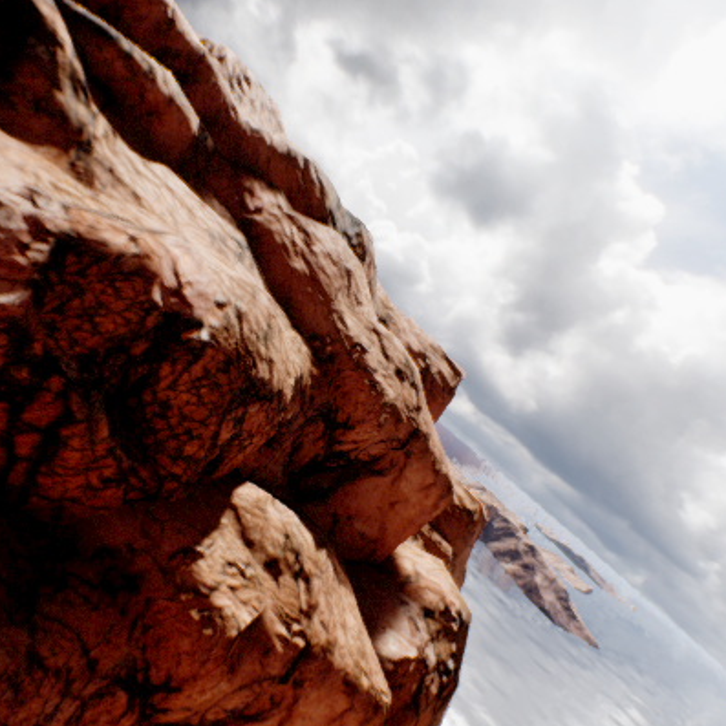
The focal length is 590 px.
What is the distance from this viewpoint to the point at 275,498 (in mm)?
25779

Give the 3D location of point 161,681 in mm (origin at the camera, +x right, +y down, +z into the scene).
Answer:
(-6673, 10506, 18104)

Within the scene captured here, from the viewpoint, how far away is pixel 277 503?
24.7 metres

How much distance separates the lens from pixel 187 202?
25.4 m

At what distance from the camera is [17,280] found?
50.4 feet

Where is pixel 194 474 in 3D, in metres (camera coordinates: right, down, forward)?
(-6.07, 4.00, 20.20)

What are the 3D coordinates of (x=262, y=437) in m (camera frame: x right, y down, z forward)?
(-4.18, 3.09, 23.38)

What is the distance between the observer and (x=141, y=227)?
19522 mm

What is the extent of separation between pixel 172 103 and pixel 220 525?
18268mm

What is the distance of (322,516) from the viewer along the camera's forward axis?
35034mm

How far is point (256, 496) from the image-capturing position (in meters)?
24.2

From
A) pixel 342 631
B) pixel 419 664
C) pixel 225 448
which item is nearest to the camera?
pixel 225 448

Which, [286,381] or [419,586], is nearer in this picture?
[286,381]

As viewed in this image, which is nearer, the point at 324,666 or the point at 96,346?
the point at 96,346

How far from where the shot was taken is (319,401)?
30.1m

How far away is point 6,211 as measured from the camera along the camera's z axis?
15.4m

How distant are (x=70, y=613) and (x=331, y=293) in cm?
2095

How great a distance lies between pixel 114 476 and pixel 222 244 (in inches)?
467

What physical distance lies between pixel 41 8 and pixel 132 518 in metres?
18.5

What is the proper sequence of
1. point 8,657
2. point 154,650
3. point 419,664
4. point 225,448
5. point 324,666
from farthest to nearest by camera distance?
point 419,664, point 324,666, point 225,448, point 154,650, point 8,657

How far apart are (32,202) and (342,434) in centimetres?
1915

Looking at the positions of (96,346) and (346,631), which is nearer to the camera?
(96,346)

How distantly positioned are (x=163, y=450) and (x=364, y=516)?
19588 millimetres
